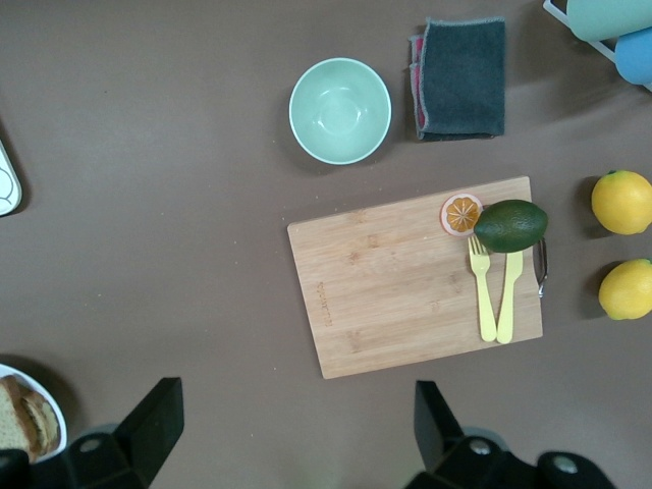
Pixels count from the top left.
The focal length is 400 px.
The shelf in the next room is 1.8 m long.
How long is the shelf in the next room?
The shelf in the next room is 1.8 m long.

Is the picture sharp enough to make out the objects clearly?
Yes, it's fairly sharp.

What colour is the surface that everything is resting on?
Greyish brown.

What's the distance from my viewpoint to the green bowl at (x=339, y=109)? In cm, please.
50.0 cm

Which sits in front relative to the camera, pixel (x=611, y=331) or the avocado at (x=510, y=225)?
the avocado at (x=510, y=225)

distance camera the wooden cutting board at (x=408, y=280)
In cm, please.
55.2 cm

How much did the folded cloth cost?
Can't tell from the photo.

